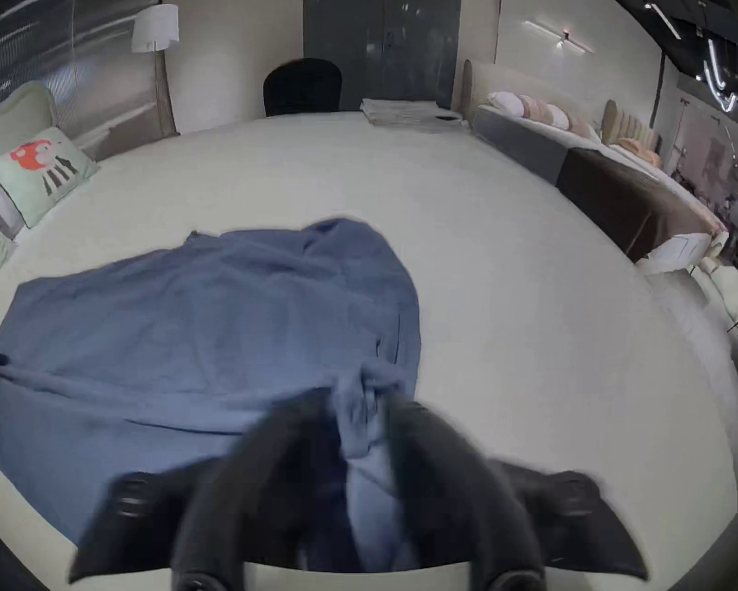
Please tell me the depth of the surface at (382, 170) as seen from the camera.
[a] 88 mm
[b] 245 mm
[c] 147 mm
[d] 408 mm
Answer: [d]
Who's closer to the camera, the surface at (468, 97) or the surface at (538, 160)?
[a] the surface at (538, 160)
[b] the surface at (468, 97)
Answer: [a]
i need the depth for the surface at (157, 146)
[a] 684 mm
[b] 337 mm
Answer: [a]
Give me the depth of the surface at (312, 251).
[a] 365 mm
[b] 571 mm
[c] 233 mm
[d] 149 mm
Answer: [c]
